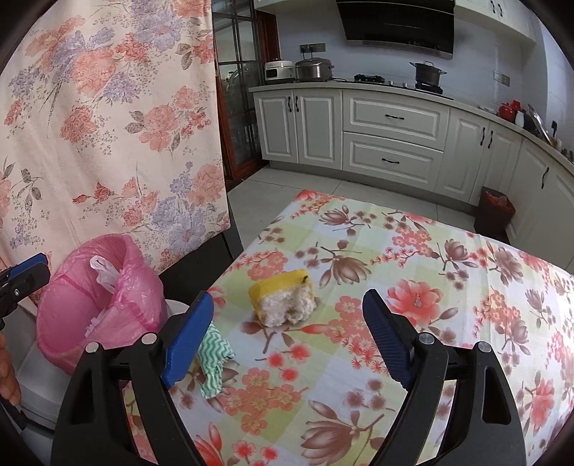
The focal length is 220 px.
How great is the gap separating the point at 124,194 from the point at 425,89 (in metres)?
1.747

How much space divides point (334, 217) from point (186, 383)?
1.094 ft

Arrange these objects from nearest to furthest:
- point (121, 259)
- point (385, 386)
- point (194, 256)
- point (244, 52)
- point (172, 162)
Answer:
point (385, 386) → point (121, 259) → point (172, 162) → point (194, 256) → point (244, 52)

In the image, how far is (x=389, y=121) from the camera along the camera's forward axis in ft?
3.962

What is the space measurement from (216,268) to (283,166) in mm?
1407

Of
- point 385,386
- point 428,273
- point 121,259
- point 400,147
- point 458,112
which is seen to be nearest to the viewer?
point 385,386

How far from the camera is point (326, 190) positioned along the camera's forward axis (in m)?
1.620

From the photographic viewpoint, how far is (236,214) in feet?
4.950

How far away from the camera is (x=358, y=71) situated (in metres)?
1.439

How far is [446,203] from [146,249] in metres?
1.765

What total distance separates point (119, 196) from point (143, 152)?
0.370 feet

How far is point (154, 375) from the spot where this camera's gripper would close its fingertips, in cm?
9.0

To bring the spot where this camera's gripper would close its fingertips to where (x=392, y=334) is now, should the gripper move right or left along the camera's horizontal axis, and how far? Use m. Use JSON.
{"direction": "right", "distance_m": 0.041}

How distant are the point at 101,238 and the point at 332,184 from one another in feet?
5.257

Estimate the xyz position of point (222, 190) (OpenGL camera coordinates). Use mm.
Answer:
(-197, 140, -637)

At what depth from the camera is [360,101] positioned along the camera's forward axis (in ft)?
4.009

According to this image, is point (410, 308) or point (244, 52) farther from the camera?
point (244, 52)

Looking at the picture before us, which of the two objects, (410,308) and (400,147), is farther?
(400,147)

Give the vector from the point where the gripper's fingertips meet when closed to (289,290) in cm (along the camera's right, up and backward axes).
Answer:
(0.0, -1.6, -8.4)

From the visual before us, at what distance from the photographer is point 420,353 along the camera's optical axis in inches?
2.47

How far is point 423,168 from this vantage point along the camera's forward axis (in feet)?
4.155

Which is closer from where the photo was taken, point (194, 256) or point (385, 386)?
point (385, 386)

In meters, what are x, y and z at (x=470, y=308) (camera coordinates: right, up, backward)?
(0.239, -0.094, -0.206)

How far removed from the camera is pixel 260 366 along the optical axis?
202 mm

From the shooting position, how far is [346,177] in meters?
1.680

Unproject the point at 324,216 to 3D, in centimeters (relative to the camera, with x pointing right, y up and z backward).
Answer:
(6.3, 3.6, -38.0)

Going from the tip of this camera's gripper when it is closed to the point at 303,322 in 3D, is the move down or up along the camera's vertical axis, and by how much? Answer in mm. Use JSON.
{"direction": "down", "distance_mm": 60}
